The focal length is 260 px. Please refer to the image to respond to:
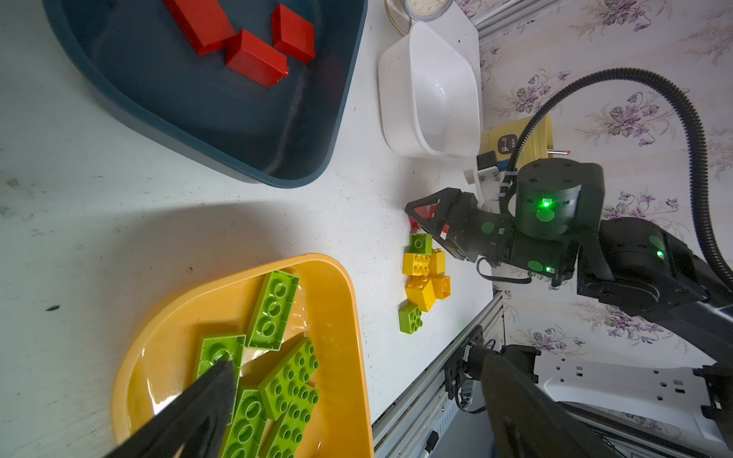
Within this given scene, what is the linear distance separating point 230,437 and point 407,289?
280 millimetres

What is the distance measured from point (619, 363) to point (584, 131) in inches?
22.14

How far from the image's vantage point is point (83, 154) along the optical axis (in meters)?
0.16

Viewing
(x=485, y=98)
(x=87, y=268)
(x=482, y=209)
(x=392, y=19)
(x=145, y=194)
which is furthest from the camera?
(x=485, y=98)

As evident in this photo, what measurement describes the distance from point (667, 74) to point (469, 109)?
455mm

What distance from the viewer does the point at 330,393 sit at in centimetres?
27.1

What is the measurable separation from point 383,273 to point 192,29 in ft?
1.03

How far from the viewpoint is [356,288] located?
1.096 ft

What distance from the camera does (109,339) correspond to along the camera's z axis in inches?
6.53

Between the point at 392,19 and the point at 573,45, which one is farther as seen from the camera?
the point at 573,45

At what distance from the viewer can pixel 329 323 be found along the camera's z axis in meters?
0.26

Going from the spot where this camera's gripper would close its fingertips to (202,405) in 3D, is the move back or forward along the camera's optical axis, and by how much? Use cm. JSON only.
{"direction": "back", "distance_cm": 1.9}

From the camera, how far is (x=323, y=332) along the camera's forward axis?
264 millimetres

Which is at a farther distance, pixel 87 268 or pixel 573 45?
pixel 573 45

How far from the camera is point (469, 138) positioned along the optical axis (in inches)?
19.92

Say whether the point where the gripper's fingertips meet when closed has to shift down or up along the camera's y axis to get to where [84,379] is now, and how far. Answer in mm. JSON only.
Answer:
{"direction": "down", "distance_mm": 37}

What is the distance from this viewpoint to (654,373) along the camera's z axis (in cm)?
35.7

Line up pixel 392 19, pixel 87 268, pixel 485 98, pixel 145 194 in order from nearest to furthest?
pixel 87 268 < pixel 145 194 < pixel 392 19 < pixel 485 98

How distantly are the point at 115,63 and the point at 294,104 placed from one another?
0.444 ft

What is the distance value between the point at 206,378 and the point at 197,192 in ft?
0.53

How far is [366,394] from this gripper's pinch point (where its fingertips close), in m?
0.18

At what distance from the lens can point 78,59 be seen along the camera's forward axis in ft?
0.37

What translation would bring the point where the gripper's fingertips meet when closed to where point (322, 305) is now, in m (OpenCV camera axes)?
(-0.039, 0.024, 0.164)

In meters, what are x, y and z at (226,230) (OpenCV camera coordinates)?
(-0.115, 0.003, 0.219)

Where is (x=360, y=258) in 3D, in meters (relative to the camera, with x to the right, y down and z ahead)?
(-0.002, 0.040, 0.339)

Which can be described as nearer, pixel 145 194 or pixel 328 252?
pixel 145 194

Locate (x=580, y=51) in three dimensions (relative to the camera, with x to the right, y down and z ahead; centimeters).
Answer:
(53.8, -40.0, 63.2)
